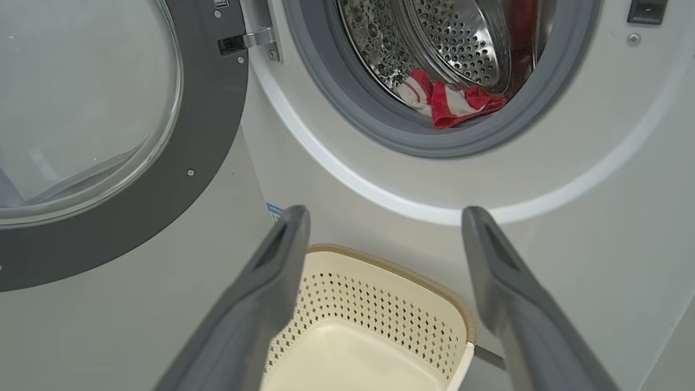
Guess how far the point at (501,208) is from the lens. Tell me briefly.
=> Measured from the camera, the point at (501,208) is 38.4cm away.
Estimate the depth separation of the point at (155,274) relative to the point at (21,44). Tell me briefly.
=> From the viewpoint, the point at (155,274) is farther than the point at (21,44) by approximately 42.7cm.
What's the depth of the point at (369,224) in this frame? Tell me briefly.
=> Relative to the camera, the point at (369,224) sits at a depth of 50.0cm.
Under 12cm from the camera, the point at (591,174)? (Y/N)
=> N
